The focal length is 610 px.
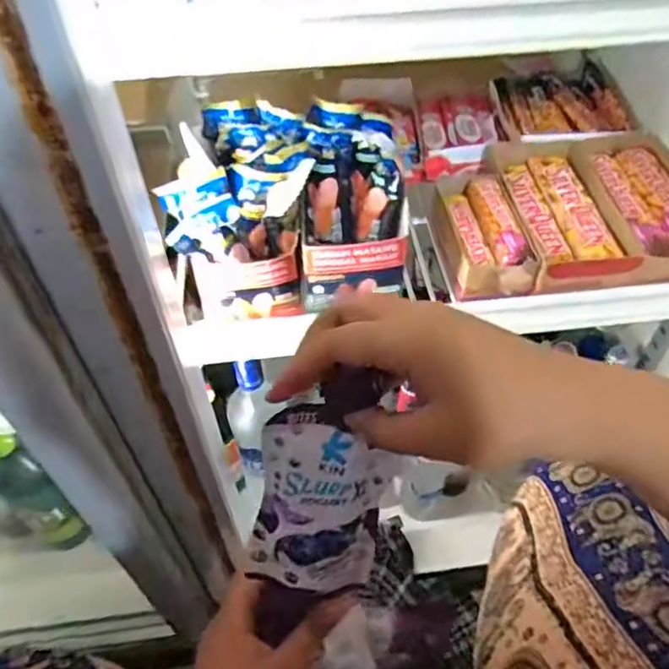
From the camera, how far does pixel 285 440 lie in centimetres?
33.9

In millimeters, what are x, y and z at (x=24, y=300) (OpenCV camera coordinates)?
(-159, -18, 315)

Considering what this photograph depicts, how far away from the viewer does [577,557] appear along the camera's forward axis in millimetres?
482

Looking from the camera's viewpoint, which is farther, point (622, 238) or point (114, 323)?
point (622, 238)

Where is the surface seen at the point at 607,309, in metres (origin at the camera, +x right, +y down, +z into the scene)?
(0.271, -0.025, 0.609)

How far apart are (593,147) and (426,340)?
50.5 cm

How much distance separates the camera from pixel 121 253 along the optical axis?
0.338 metres

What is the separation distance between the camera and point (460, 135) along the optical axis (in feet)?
2.332

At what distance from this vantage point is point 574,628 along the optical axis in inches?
17.19

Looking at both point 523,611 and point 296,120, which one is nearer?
point 523,611

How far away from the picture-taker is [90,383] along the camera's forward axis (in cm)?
40.5

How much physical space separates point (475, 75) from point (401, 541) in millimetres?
623

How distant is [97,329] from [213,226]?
13.3 cm

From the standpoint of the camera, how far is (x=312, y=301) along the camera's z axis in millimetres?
557

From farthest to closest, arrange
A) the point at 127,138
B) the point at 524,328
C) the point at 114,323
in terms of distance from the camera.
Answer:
the point at 524,328
the point at 114,323
the point at 127,138

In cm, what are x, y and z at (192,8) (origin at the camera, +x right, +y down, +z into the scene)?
(-8.5, -19.4, 36.6)

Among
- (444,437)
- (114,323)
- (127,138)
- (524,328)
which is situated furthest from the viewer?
(524,328)

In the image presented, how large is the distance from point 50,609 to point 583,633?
64.7 cm

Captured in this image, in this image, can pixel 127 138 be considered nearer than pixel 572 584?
Yes

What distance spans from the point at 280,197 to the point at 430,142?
31.0 centimetres

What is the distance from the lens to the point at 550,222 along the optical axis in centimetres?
61.3

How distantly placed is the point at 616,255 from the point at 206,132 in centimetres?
39.3

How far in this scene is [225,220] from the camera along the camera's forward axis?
476 millimetres
